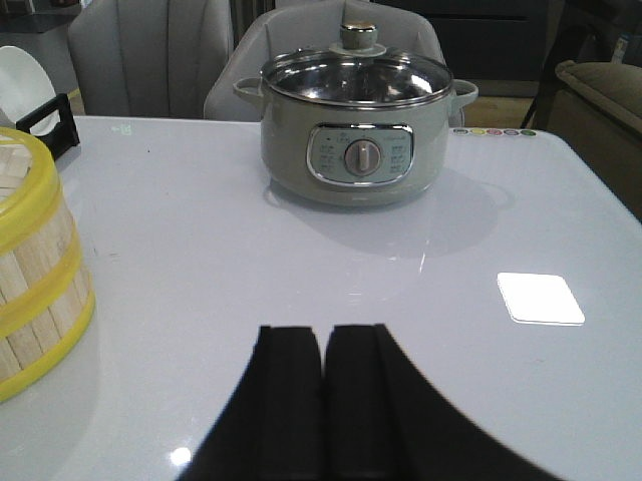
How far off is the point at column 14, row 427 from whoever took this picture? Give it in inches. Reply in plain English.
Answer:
It's roughly 14.2 inches from the lens.
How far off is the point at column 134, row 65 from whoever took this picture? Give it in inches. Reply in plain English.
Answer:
It's roughly 56.9 inches from the lens.
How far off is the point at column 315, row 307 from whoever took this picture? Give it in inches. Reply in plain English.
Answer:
It's roughly 18.4 inches from the lens.
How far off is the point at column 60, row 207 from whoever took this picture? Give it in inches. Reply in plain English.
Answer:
It's roughly 15.9 inches from the lens.
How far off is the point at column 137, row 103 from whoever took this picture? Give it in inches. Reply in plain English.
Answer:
It's roughly 58.6 inches from the lens.
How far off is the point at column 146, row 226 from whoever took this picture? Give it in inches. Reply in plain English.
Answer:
It's roughly 22.8 inches from the lens.
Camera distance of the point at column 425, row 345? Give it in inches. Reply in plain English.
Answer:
I'd say 16.8 inches.
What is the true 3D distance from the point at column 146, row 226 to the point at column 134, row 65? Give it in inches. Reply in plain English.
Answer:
About 41.0 inches, straight-line.
